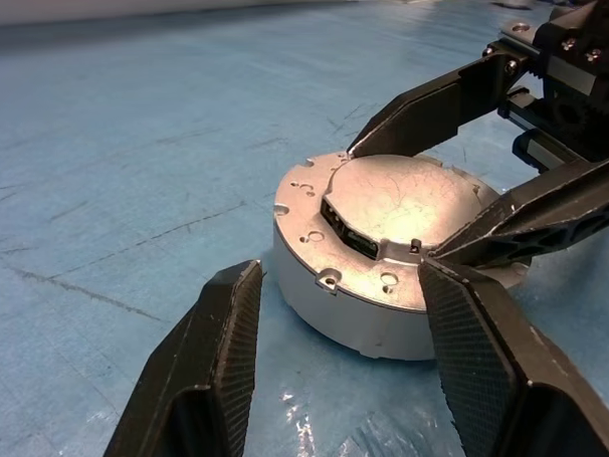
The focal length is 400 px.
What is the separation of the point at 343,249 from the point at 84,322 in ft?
0.301

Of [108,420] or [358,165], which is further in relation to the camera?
[358,165]

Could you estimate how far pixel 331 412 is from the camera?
0.117m

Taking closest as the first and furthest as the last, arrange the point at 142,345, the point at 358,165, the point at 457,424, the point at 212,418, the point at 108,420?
the point at 212,418
the point at 457,424
the point at 108,420
the point at 142,345
the point at 358,165

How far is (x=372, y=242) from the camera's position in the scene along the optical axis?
12.5 cm

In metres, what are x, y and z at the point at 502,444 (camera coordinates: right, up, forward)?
(0.033, -0.036, 0.064)

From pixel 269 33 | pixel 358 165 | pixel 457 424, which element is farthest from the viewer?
pixel 269 33

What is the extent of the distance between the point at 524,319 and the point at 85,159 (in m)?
0.233

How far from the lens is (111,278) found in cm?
15.3

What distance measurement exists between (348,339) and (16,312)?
0.114 metres

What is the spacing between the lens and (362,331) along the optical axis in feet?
0.403

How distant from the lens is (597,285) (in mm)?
180

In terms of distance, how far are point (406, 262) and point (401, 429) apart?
0.164ft

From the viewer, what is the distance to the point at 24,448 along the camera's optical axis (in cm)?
10.1

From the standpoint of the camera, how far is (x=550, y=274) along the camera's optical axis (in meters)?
0.182

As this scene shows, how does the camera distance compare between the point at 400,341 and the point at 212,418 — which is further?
the point at 400,341

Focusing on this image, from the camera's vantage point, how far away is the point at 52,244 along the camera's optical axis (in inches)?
6.51

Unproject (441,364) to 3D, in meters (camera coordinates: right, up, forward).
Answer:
(0.035, -0.034, 0.099)

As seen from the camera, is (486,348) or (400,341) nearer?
(486,348)

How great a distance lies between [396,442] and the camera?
0.365 ft

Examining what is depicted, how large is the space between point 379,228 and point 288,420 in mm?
64

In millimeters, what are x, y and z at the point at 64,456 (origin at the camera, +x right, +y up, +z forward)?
(-62, -59, 100)

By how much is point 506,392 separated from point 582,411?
0.010 m
